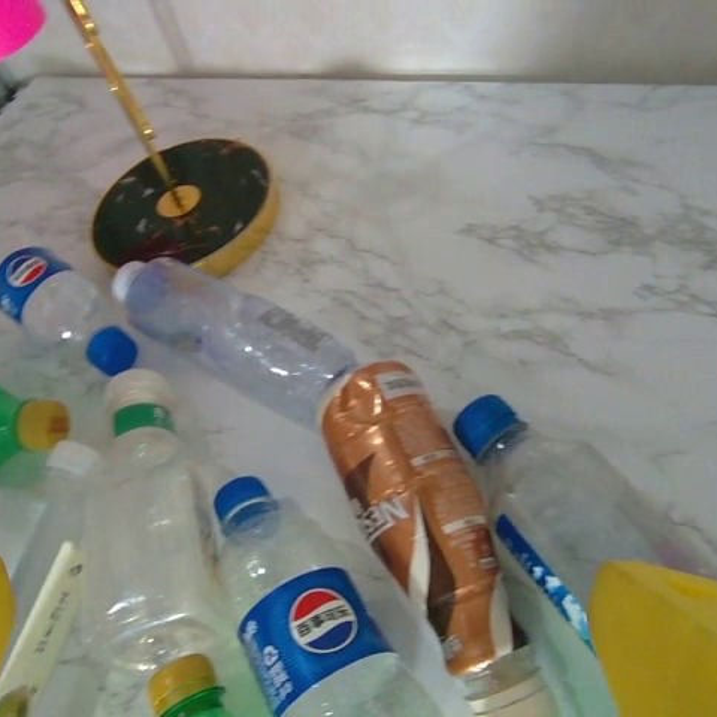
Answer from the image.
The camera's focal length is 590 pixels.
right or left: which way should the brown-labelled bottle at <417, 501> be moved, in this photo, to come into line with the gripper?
left

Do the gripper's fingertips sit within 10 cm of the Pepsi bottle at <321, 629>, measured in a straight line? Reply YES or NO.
NO

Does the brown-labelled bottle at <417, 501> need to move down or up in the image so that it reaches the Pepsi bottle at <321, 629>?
down

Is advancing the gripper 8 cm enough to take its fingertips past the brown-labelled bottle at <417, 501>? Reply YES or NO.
NO

